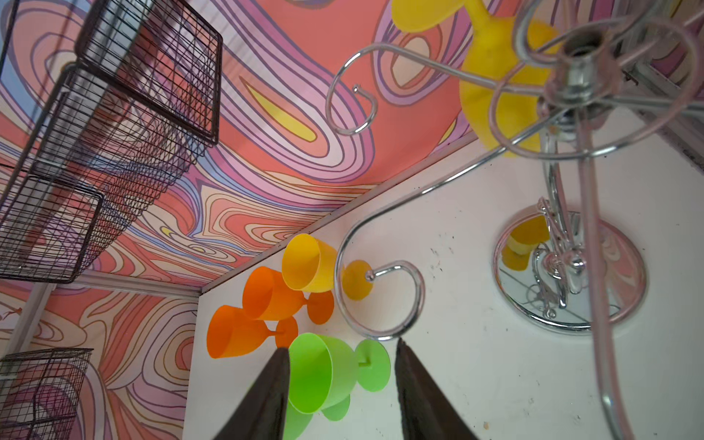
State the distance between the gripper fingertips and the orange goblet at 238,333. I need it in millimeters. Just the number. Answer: 409
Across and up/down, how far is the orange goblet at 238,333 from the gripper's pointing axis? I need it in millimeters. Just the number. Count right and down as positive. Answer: [-172, 278]
